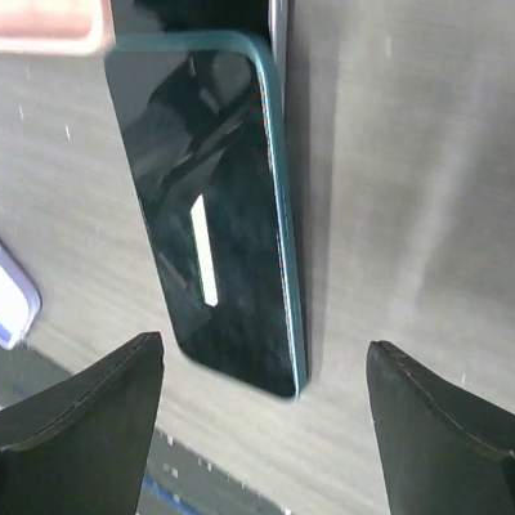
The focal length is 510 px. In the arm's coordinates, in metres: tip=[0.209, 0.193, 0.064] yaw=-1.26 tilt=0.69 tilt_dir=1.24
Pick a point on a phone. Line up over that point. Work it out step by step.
Phone: pixel (197, 94)
Going straight down, the gripper lands at: (342, 282)
Offset right in the picture ~ -0.048 m
Offset up in the picture ~ 0.065 m
Picture right, in the arm's axes = (cos(yaw), sin(yaw)) = (cos(-1.26), sin(-1.26)) = (0.306, -0.952)
Picture up, in the arm's axes = (-sin(yaw), cos(yaw)) = (0.952, 0.306)
Move = offset right * picture right + offset up * picture up = -0.048 * (0.306, -0.952) + 0.065 * (0.952, 0.306) = (0.047, 0.066) m
Target = tip + move = (0.209, 0.193) + (0.047, 0.066) = (0.256, 0.259) m
Distance to move = sqrt(0.047**2 + 0.066**2) = 0.081 m
Lined up to begin with (within 0.02 m)? 0.081 >= 0.02, so no
